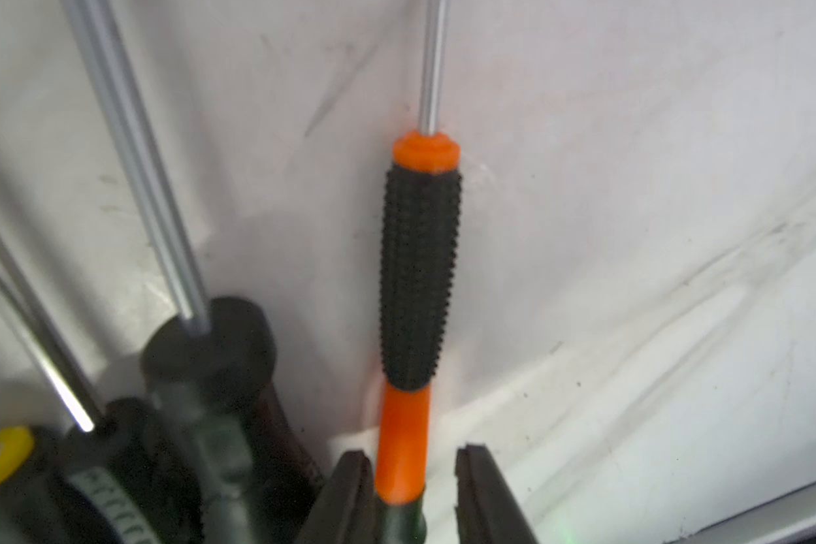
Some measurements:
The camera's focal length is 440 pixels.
Before grasping the slim driver at x=419, y=275, what lateral and vertical alignment move is needed (mm)?
Answer: Correction is 1 mm to the right and 47 mm up.
